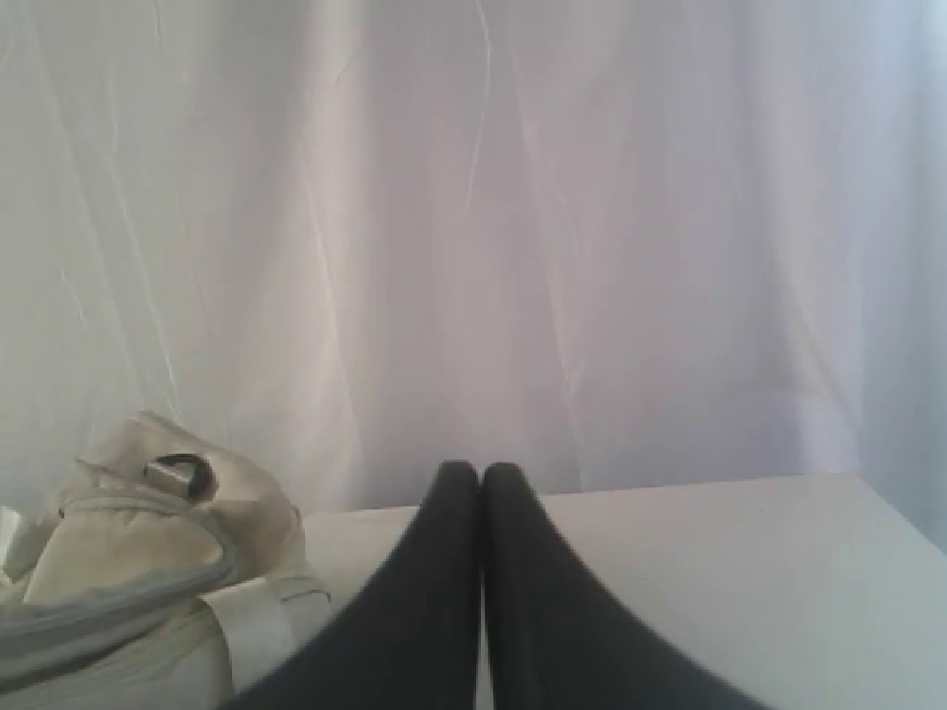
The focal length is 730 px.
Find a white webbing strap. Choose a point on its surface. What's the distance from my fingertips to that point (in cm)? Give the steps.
Where the fingertips would meet: at (481, 530), depth: about 12.0 cm
White webbing strap: at (247, 610), depth: about 39.2 cm
Forward = object depth - fingertip depth = 39.2 - 12.0 = 27.2 cm
Right of the fingertips: about -12.1 cm
Down from the fingertips: about 11.8 cm
Distance = sqrt(forward^2 + right^2 + down^2) = sqrt(27.2^2 + (-12.1)^2 + 11.8^2) = 32.0 cm
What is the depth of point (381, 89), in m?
0.78
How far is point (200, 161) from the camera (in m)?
0.83
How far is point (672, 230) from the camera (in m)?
0.76
